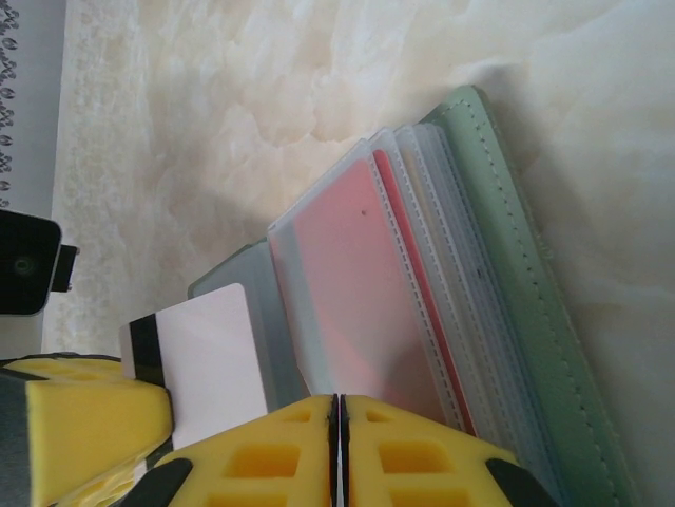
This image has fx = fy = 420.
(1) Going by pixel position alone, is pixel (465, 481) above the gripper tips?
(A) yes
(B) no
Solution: (B)
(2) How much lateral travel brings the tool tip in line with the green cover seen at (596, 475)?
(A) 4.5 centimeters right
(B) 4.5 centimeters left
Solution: (A)
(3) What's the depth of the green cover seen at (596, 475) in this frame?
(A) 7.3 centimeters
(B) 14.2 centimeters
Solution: (A)
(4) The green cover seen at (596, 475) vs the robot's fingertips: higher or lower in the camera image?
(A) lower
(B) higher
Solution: (A)
